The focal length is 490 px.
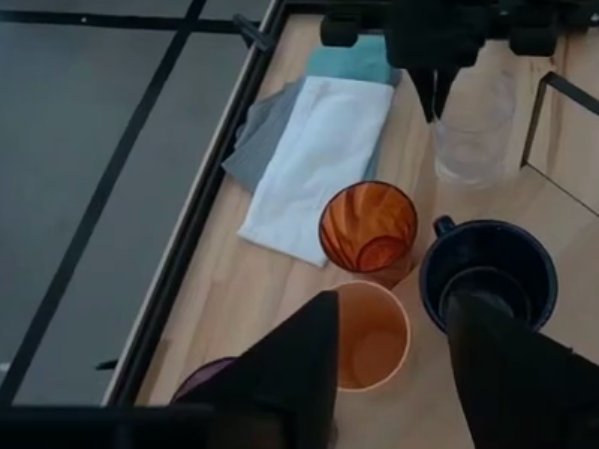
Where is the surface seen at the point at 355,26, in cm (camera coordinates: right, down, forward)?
(4.5, -15.7, 38.3)

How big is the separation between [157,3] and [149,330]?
6.855 feet

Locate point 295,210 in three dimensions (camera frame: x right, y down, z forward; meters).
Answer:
(-0.002, -0.016, 0.577)

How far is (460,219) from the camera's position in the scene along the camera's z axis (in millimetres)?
516

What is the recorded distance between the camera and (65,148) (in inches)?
81.85

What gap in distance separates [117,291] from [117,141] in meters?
0.634

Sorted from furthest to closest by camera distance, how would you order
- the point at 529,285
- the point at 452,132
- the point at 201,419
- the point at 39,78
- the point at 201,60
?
the point at 39,78 → the point at 201,60 → the point at 452,132 → the point at 529,285 → the point at 201,419

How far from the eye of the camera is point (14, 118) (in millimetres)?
2256

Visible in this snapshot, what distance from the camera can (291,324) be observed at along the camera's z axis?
0.086 metres

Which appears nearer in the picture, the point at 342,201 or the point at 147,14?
the point at 342,201

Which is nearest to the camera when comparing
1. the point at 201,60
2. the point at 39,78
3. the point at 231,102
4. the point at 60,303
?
the point at 231,102

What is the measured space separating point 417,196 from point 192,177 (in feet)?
4.486

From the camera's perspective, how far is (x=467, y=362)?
88mm

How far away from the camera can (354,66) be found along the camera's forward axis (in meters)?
0.610

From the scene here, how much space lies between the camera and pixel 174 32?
2.175m

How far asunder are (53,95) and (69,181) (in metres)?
0.503

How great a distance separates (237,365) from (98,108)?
7.425 ft

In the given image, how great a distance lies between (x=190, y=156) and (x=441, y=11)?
160.9 centimetres

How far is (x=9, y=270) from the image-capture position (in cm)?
190.1

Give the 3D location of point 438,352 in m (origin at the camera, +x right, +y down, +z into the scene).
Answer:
(0.126, 0.117, 0.427)

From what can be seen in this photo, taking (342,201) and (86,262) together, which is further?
(86,262)

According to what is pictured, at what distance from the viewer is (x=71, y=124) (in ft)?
6.987

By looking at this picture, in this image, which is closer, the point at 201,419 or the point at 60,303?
the point at 201,419
